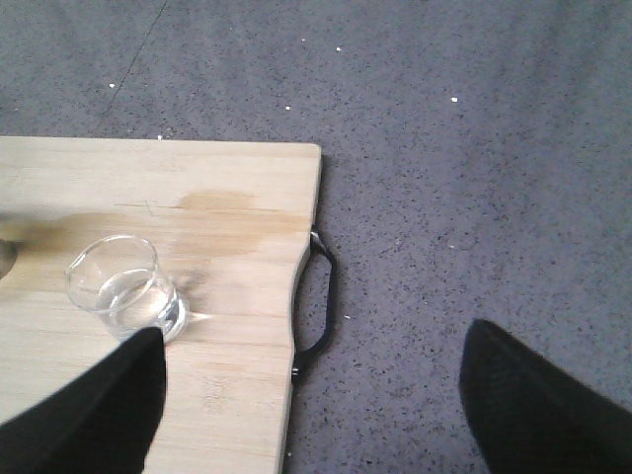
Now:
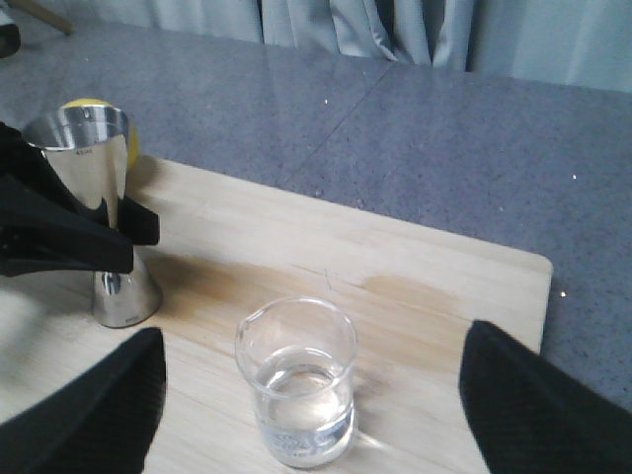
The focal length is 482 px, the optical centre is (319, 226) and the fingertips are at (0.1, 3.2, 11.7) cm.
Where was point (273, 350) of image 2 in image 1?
[104, 280]
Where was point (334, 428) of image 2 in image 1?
[166, 314]
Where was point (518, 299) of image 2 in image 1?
[297, 183]
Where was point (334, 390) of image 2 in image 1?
[162, 290]
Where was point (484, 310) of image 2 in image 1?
[273, 199]
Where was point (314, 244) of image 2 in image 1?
[131, 181]
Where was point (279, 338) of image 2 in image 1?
[105, 270]
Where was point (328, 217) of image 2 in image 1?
[139, 154]
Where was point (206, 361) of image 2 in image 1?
[61, 302]
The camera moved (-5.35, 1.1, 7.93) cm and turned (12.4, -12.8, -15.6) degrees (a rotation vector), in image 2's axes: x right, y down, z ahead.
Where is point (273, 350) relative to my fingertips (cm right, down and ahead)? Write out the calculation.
Match in image 1: (104, 280)
Lens distortion: small
Without the rotation = (104, 280) rotated by (-12.4, 12.8, 15.6) degrees = (197, 336)
Parallax in x = 197 − 273 = -76 px
Pixels from centre = 197 − 319 = -122 px
Depth = (focal length × move right − pixels from centre × move ahead) / parallax = (482 × (-5.35) − (-122) × 7.93) / (-76) = (-2578.7 − (-967.46)) / (-76) = -1611.24 / (-76) = 21.2 cm
Right of the camera = (x − centre x) × depth / focal length = (273 − 319) × 21.2 / 482 = -2.0 cm
Down from the camera = (y − centre y) × depth / focal length = (350 − 226) × 21.2 / 482 = 5.5 cm
Offset = (right, down, depth) − fingertips = (-2.0, 5.5, 21.2) − (0.1, 3.2, 11.7) = (-2.1, 2.3, 9.5) cm
If I closed now, would that point be between the fingertips? no
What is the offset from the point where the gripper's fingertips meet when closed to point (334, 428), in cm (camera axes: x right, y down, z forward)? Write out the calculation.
Match in image 1: (166, 314)
Lens distortion: small
Without the rotation = (166, 314) rotated by (-12.4, 12.8, 15.6) degrees = (240, 388)
Parallax in x = 240 − 334 = -94 px
Pixels from centre = 240 − 319 = -79 px
Depth = (focal length × move right − pixels from centre × move ahead) / parallax = (482 × (-5.35) − (-79) × 7.93) / (-94) = (-2578.7 − (-626.47)) / (-94) = -1952.23 / (-94) = 20.8 cm
Right of the camera = (x − centre x) × depth / focal length = (334 − 319) × 20.8 / 482 = 0.6 cm
Down from the camera = (y − centre y) × depth / focal length = (428 − 226) × 20.8 / 482 = 8.7 cm
Offset = (right, down, depth) − fingertips = (0.6, 8.7, 20.8) − (0.1, 3.2, 11.7) = (0.5, 5.5, 9.1) cm
If I closed now, would that point be between the fingertips? no
